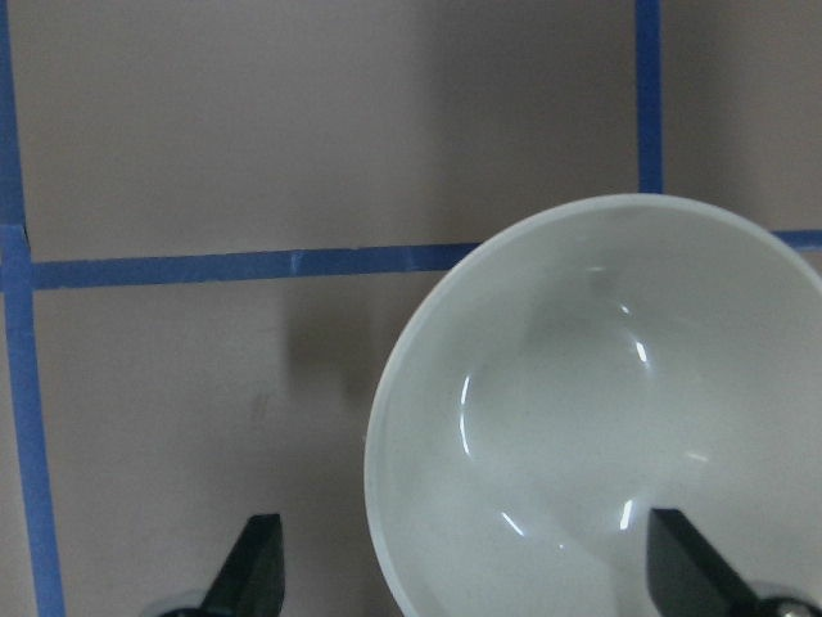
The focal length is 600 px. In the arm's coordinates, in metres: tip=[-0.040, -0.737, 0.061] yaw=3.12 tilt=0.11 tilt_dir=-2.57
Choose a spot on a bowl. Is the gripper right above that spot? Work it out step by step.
Bowl: pixel (612, 365)
Where the gripper would land: (437, 465)
Gap right in the image ≈ 0.071 m
Gap up in the image ≈ 0.032 m
Image right, in the arm's axes = (cos(yaw), sin(yaw)) = (cos(3.12), sin(3.12)) = (-1.000, 0.022)
Image up, in the arm's axes = (-sin(yaw), cos(yaw)) = (-0.022, -1.000)
Move = gap right · image right + gap up · image up = 0.071 · (-1.000, 0.022) + 0.032 · (-0.022, -1.000) = (-0.072, -0.030) m
Goal = tip + move = (-0.040, -0.737) + (-0.072, -0.030) = (-0.112, -0.767) m
Length of the move = √((-0.072)² + (-0.030)²) = 0.078 m
Lined up (within 0.02 m)? 0.078 ≥ 0.02, so no
